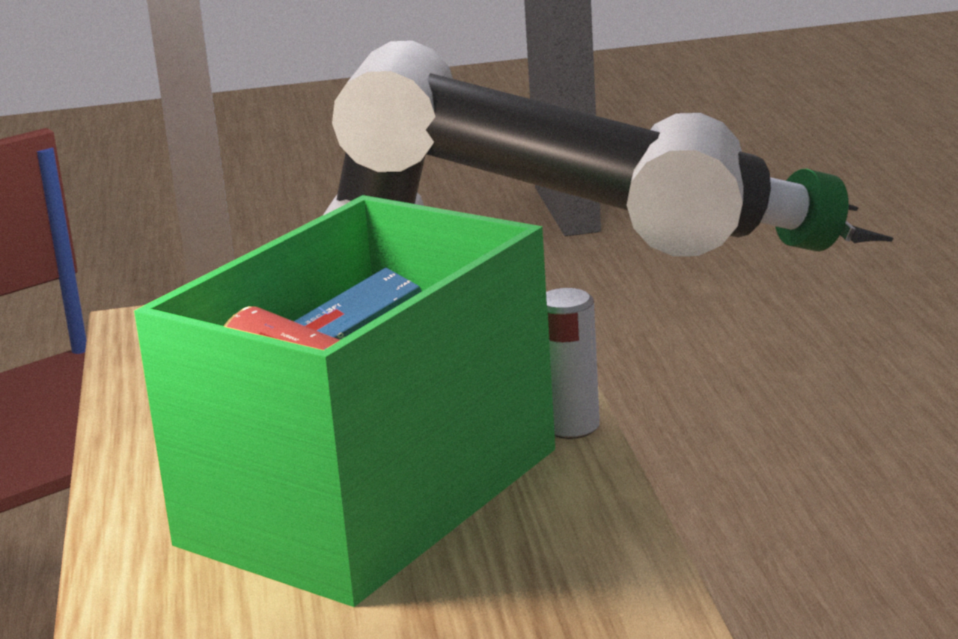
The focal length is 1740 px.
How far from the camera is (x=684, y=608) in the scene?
134.9 centimetres

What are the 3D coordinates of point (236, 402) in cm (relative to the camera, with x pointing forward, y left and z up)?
(137.2, 19.1, -6.5)

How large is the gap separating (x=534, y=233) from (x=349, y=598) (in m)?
0.36

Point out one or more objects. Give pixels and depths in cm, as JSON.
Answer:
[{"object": "can", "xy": [573, 362], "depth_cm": 158.6}]

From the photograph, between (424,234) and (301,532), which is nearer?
(301,532)

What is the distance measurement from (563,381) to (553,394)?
1.8 cm

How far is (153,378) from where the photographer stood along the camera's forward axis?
1.42 metres

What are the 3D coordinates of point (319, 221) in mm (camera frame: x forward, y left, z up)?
(1569, 144, 89)

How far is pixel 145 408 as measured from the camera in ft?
5.72

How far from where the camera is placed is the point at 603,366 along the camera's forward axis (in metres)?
3.84

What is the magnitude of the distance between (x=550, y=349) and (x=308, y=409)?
32.7 centimetres

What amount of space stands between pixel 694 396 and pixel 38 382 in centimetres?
143.9

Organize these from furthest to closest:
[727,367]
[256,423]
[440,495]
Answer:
[727,367] > [440,495] > [256,423]

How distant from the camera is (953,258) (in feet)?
14.02

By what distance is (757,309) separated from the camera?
13.361 ft

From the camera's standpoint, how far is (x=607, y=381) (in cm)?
377.3

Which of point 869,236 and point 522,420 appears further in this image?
point 869,236

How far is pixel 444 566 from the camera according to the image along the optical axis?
1430mm
